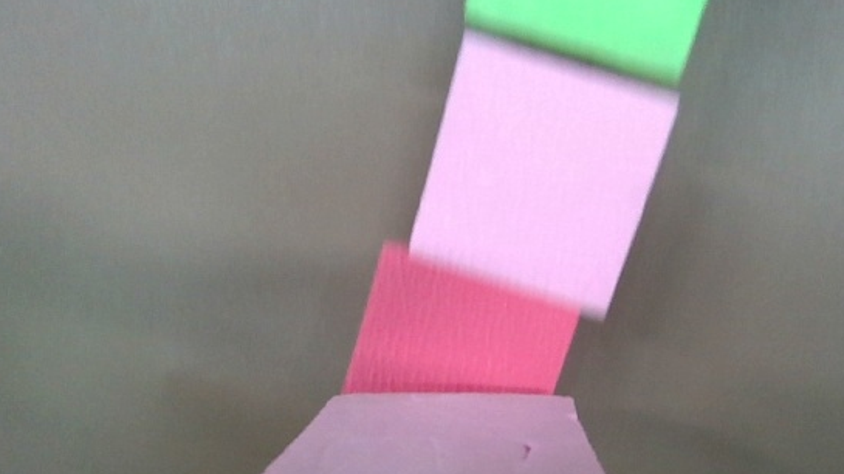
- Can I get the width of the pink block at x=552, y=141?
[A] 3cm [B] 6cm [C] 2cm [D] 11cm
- [B] 6cm
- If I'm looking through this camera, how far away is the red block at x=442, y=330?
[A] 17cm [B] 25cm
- [A] 17cm
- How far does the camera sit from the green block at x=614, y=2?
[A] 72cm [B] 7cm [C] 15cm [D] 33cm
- [C] 15cm
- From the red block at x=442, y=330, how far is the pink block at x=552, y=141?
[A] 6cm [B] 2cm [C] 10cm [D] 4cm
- [A] 6cm
